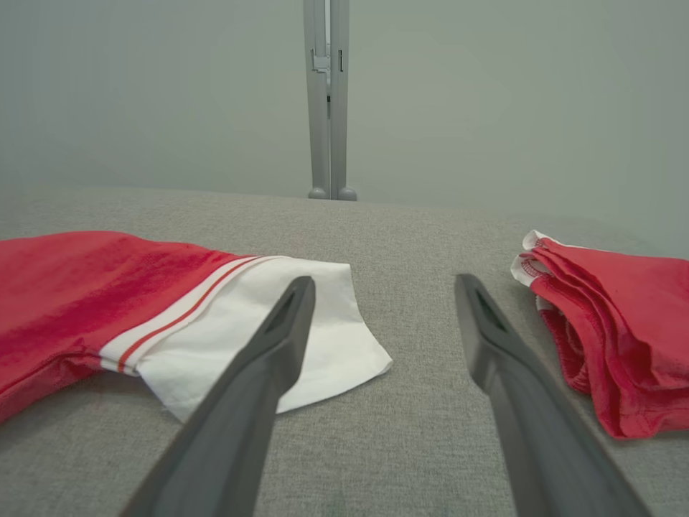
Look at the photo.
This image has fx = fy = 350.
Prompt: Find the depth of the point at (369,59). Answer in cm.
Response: The point at (369,59) sits about 53.1 centimeters away.

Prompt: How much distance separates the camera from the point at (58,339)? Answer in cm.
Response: That's 20.3 centimeters.

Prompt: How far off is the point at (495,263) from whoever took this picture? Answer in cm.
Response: 31.2 centimeters, roughly.

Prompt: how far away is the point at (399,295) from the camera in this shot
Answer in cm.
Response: Somewhere near 26.9 centimeters.

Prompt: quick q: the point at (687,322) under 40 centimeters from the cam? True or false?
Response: True

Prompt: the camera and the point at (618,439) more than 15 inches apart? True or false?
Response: False

